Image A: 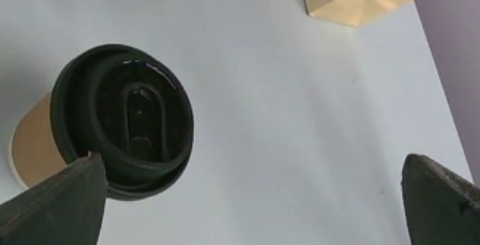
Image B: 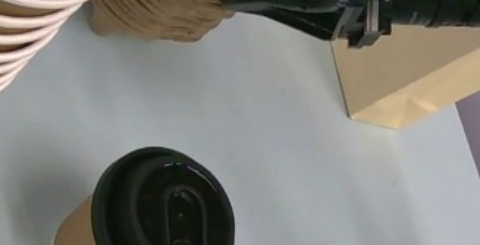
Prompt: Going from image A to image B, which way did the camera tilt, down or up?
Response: Up

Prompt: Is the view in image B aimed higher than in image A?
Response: Yes

